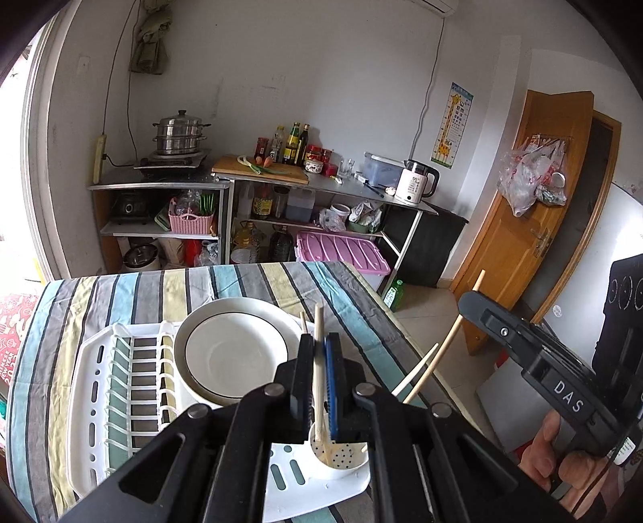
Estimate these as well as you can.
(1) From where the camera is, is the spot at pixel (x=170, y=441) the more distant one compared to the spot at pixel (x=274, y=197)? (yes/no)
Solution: No.
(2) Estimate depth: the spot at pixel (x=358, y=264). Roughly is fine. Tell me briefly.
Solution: Roughly 1.4 meters.
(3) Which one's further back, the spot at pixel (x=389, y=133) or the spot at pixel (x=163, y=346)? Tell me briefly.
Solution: That would be the spot at pixel (x=389, y=133).
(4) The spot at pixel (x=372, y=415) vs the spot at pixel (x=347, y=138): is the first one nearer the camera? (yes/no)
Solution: Yes.
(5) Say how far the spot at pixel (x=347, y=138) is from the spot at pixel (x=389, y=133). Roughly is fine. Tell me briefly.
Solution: Around 0.3 meters.
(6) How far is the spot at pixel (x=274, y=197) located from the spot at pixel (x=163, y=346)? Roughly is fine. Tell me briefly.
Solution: ~1.2 meters
